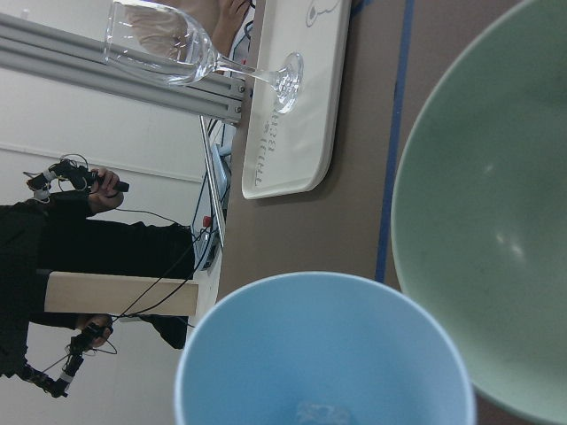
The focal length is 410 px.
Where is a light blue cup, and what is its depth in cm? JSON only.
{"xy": [312, 345], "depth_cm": 16.0}
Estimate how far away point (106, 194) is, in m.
1.36
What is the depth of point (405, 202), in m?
0.19
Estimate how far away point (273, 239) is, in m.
0.46
